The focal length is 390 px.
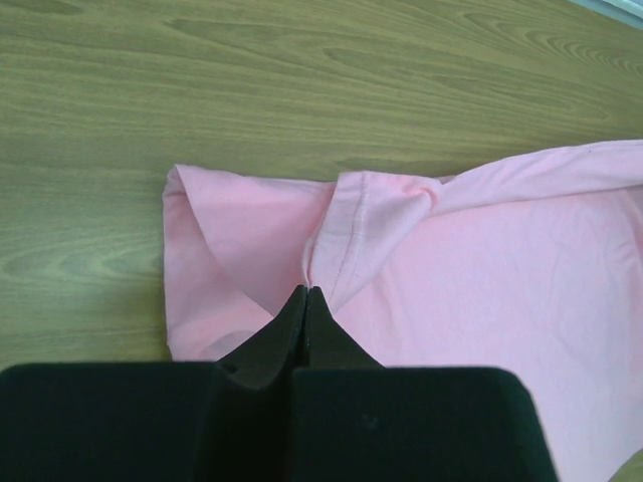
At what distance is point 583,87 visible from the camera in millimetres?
471

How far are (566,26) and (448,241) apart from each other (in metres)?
0.333

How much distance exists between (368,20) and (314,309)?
1.042 feet

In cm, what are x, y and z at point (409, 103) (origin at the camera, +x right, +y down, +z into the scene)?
(7.7, -13.0, 35.5)

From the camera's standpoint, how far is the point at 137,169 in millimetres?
256

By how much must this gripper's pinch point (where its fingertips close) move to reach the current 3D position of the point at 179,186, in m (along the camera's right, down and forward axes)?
(-0.089, -0.056, 0.108)

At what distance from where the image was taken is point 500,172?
370 millimetres

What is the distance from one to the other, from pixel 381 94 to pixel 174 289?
0.772 feet

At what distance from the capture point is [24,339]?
0.733ft

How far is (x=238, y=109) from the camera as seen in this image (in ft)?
0.946

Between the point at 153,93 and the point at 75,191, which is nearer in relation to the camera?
the point at 75,191

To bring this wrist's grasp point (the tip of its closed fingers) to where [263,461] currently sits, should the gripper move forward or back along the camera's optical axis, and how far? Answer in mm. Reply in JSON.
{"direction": "back", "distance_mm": 91}

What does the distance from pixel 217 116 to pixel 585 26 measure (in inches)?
19.11

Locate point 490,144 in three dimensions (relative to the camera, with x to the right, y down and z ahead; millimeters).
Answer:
(168, -104, 395)

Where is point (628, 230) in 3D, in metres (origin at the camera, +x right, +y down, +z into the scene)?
(0.374, -0.020, 0.478)

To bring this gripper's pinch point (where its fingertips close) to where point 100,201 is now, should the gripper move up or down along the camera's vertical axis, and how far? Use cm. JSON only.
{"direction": "up", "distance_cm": 4.5}

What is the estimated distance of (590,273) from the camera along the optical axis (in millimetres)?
443

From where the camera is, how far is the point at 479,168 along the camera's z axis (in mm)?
360

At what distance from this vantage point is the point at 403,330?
330 mm

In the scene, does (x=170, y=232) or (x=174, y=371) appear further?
(x=170, y=232)

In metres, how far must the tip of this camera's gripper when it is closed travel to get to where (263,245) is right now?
0.115

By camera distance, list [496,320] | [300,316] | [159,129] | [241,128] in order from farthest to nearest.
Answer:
[496,320] > [241,128] > [159,129] > [300,316]

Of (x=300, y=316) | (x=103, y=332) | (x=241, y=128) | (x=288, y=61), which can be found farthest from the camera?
(x=288, y=61)

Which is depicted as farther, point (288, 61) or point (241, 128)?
point (288, 61)

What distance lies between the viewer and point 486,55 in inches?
15.94

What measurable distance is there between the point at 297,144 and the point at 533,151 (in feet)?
0.901

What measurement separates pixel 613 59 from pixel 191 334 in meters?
0.604
